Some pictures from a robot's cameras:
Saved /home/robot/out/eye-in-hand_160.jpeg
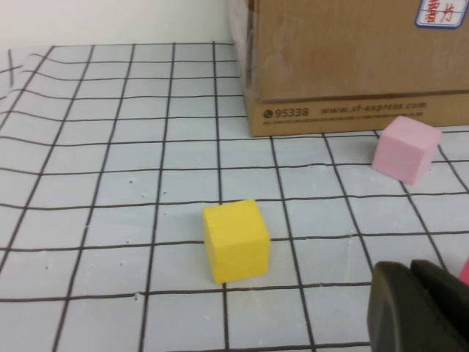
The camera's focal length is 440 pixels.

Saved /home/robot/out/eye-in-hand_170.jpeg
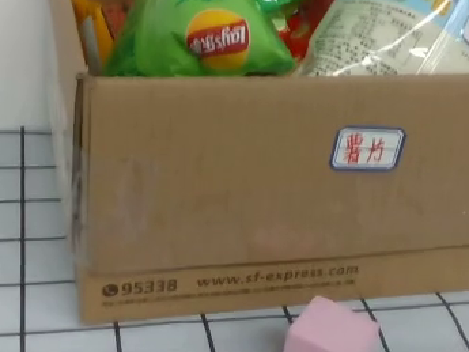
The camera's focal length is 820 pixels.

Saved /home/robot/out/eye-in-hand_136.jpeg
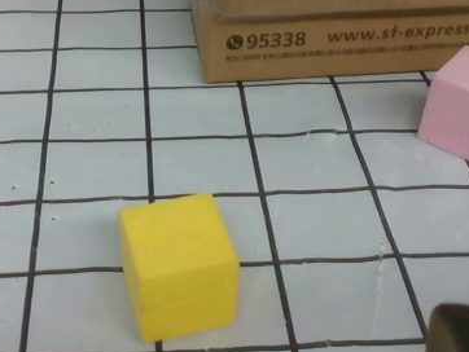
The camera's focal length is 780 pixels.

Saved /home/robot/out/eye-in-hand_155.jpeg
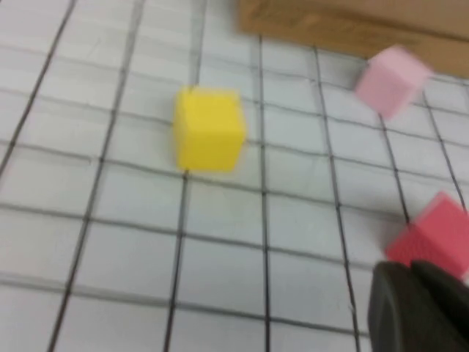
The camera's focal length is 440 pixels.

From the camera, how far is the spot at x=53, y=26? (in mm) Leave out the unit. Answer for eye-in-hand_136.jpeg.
441
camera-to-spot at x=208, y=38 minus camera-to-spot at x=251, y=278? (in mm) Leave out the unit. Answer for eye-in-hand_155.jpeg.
119
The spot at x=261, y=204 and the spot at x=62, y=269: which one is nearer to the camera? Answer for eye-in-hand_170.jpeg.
spot at x=261, y=204
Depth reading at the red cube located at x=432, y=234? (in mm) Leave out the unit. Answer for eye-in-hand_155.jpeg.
237
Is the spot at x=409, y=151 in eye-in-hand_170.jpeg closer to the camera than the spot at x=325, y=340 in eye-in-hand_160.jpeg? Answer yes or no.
No.
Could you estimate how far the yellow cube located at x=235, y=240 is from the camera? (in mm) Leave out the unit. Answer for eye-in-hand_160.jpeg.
259
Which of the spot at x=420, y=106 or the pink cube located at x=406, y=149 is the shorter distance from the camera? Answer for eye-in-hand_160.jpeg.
pink cube located at x=406, y=149
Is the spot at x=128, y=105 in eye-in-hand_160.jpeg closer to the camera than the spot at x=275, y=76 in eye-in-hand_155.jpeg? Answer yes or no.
No.
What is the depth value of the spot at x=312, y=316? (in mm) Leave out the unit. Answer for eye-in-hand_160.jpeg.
264
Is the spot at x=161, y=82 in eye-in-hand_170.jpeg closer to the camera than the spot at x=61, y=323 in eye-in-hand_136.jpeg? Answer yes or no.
No.
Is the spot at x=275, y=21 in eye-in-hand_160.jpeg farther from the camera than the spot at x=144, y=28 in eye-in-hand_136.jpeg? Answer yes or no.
No.
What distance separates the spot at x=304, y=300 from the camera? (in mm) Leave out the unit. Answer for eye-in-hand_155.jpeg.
233
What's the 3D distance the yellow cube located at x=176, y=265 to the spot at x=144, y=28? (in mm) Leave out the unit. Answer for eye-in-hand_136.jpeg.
220
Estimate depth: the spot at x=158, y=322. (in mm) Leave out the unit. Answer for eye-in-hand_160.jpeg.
261
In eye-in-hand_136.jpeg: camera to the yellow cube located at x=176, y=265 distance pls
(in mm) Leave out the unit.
258
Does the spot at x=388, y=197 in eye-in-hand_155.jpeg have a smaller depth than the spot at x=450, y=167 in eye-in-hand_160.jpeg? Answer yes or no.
Yes.
